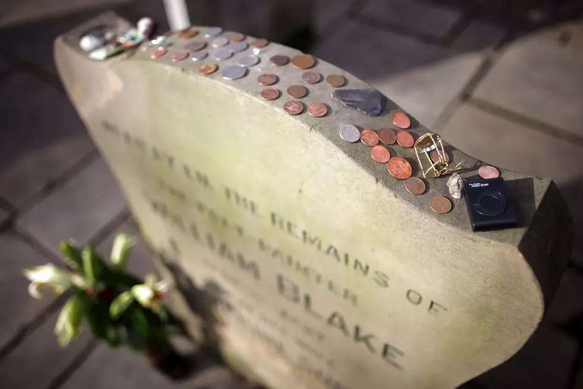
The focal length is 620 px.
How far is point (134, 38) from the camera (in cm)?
75.0
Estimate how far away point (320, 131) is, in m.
0.582
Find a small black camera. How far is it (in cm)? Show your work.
Pixel: (489, 205)
Endpoints: (473, 181), (504, 227)
Size in the image = √((504 - 473)² + (227 - 181)²) = 55 px
Physical size ≈ 4.9 cm
Depth = focal length · physical size / size in the image = 620 · 4.9 / 55 = 55.2 cm
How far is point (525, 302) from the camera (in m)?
0.544
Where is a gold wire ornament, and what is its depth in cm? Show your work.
Pixel: (441, 161)
Endpoints: (420, 136), (445, 174)
Size in the image = √((445 - 420)² + (174 - 136)²) = 45 px
Physical size ≈ 4.3 cm
Depth = focal length · physical size / size in the image = 620 · 4.3 / 45 = 59.2 cm
